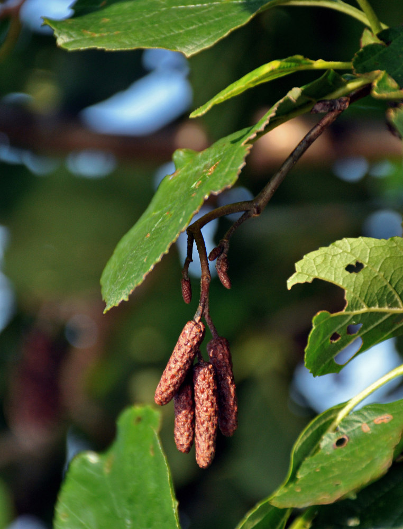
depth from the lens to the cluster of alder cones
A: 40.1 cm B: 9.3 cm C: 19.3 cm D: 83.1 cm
C
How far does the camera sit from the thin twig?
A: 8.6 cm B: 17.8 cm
B
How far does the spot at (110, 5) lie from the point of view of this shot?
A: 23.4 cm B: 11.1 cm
A
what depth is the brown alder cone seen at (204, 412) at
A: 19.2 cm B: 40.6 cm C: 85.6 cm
A
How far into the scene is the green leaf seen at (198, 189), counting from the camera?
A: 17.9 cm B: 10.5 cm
A
